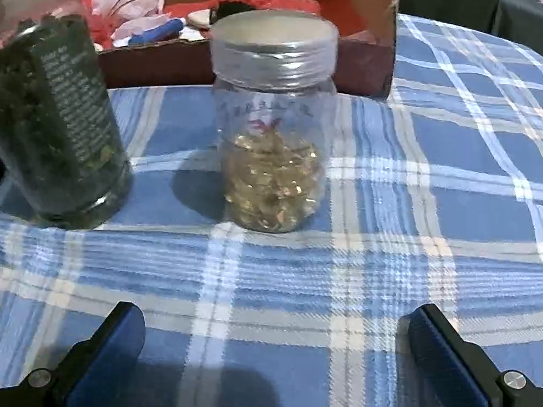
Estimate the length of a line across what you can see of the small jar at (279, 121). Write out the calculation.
True span ≈ 4.0 cm
Endpoints: (217, 119), (334, 123)
Apparent span = √((334 - 217)² + (123 - 119)²) = 117 px
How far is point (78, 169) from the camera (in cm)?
11.9
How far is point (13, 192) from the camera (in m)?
0.154
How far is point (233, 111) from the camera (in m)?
0.102
